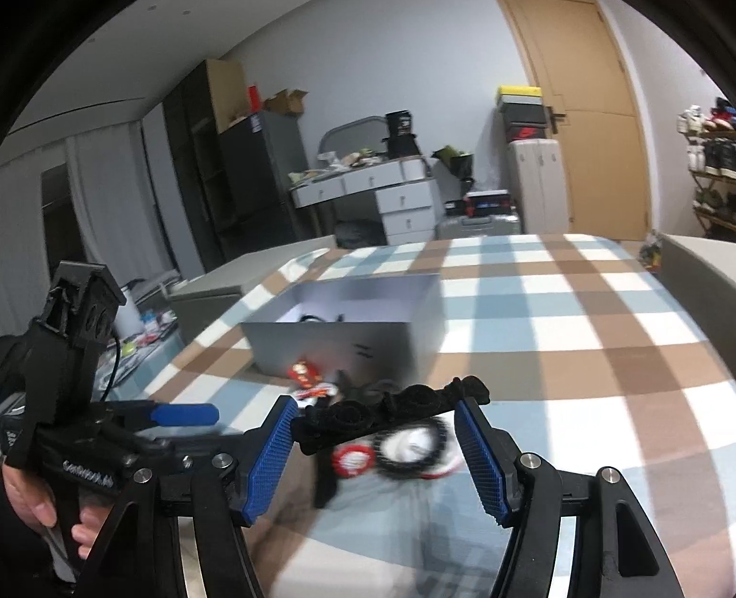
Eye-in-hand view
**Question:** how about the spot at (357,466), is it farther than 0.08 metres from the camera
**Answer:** Yes.

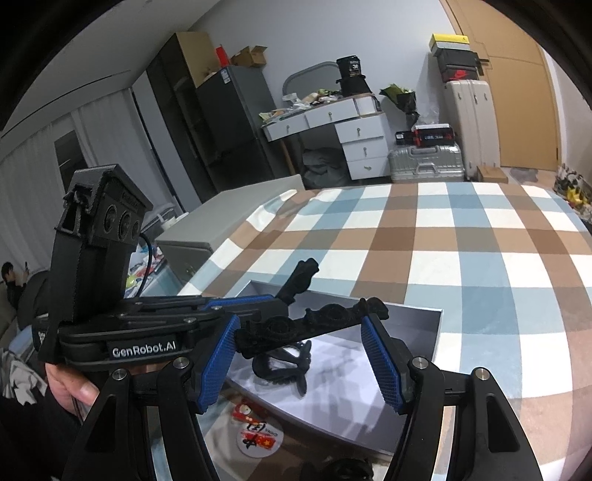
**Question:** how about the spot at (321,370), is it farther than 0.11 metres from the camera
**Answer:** Yes.

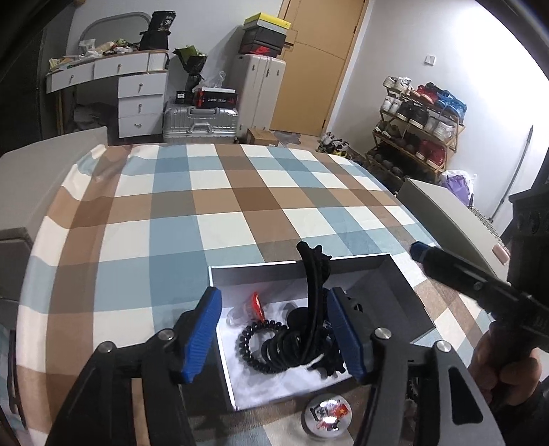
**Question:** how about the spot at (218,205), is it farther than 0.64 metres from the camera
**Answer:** No.

